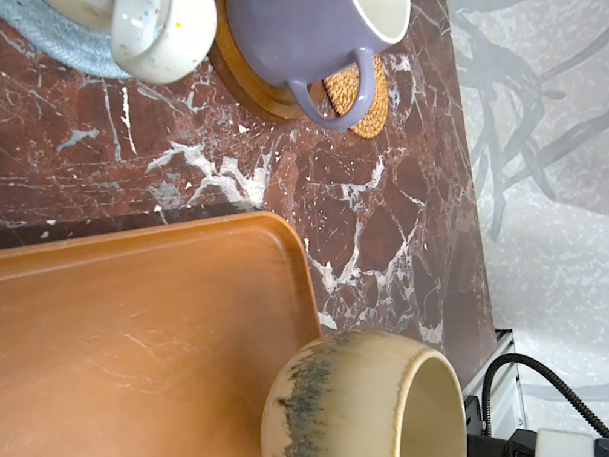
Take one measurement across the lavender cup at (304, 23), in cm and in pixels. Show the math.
Physical size ≈ 11.2 cm
Endpoints: (228, 23), (407, 23)
Size in the image = 407 - 228 = 179 px
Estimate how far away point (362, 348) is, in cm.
19.4
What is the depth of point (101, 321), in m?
0.191
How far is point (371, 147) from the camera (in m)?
0.397
